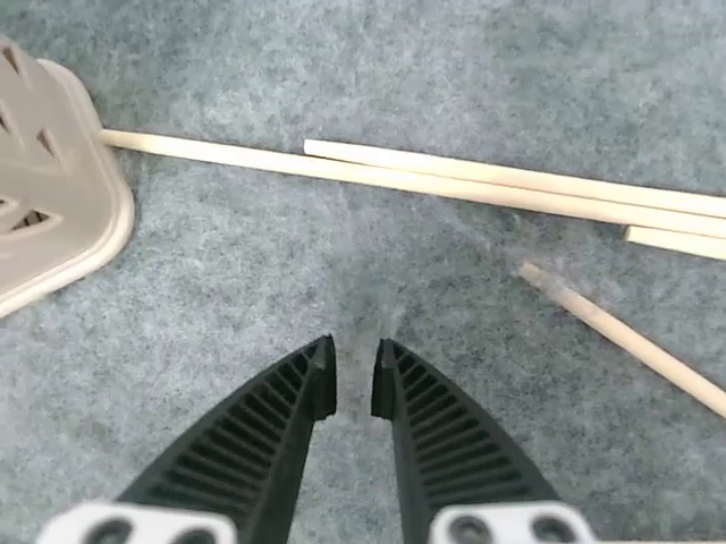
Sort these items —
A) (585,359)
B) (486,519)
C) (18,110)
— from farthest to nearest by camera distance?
1. (585,359)
2. (18,110)
3. (486,519)

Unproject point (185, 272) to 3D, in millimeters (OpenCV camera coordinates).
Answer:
(-57, 0, 156)

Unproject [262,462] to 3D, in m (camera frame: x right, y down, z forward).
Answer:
(-0.020, 0.034, 0.090)

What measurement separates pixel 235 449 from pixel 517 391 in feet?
0.269

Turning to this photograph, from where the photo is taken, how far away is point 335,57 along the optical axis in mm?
160

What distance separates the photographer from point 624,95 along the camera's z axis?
0.496ft

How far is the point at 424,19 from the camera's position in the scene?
159 mm

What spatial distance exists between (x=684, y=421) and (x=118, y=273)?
168mm

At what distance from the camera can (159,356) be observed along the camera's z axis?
153 millimetres

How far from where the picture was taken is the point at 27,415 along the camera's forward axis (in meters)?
0.153

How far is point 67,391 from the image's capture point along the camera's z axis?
6.04 inches

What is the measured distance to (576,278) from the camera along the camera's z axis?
0.476ft

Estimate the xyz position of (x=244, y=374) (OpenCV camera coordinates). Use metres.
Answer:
(-0.038, 0.030, 0.150)

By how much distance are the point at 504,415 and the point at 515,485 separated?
6.7 cm

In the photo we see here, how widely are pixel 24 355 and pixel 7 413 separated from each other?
0.018 metres

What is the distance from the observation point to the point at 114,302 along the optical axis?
156 millimetres

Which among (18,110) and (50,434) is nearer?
(18,110)

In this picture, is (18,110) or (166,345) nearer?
(18,110)

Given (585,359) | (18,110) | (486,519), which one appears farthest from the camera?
(585,359)

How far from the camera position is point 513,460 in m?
0.082

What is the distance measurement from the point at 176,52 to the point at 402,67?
7.2 centimetres

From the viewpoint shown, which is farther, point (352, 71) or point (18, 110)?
point (352, 71)

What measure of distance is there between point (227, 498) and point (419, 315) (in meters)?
0.079
